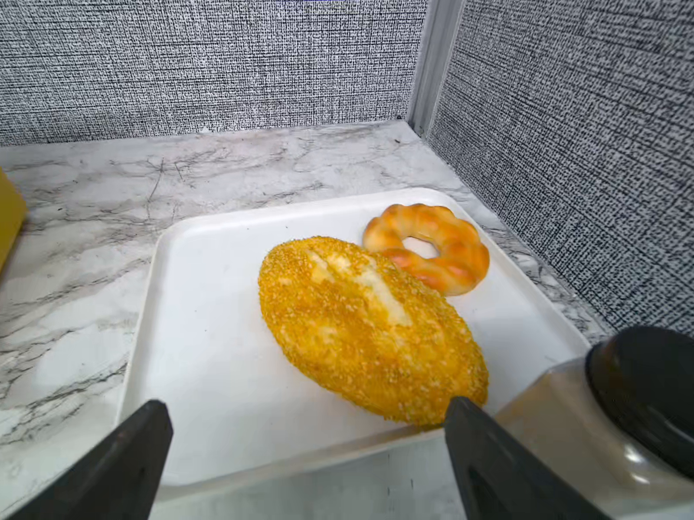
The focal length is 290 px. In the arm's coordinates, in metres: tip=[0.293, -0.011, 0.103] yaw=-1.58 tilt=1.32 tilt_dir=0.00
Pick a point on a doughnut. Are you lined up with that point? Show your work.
Doughnut: pixel (454, 271)
Going straight down, the gripper lands at: (310, 494)
Error right in the picture ≈ 0.114 m
Error up in the picture ≈ 0.126 m
Picture right, in the arm's axes = (cos(yaw), sin(yaw)) = (cos(-1.58), sin(-1.58)) = (-0.009, -1.000)
Picture up, in the arm's axes = (-sin(yaw), cos(yaw)) = (1.000, -0.009)
Move = error right × picture right + error up × picture up = 0.114 × (-0.009, -1.000) + 0.126 × (1.000, -0.009) = (0.125, -0.115) m
New position = tip + move = (0.293, -0.011) + (0.125, -0.115) = (0.418, -0.126) m
Distance to move = √(0.125² + (-0.115)²) = 0.170 m
Lined up (within 0.02 m)? 0.170 ≥ 0.02, so no
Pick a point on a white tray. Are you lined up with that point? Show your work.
White tray: pixel (258, 423)
Going straight down, the gripper lands at: (310, 494)
Error right in the picture ≈ -0.032 m
Error up in the picture ≈ 0.033 m
Picture right, in the arm's axes = (cos(yaw), sin(yaw)) = (cos(-1.58), sin(-1.58)) = (-0.009, -1.000)
Picture up, in the arm's axes = (-sin(yaw), cos(yaw)) = (1.000, -0.009)
Move = error right × picture right + error up × picture up = -0.032 × (-0.009, -1.000) + 0.033 × (1.000, -0.009) = (0.033, 0.032) m
New position = tip + move = (0.293, -0.011) + (0.033, 0.032) = (0.326, 0.021) m
Distance to move = √(0.033² + 0.032²) = 0.046 m
Lined up (within 0.02 m)? 0.046 ≥ 0.02, so no
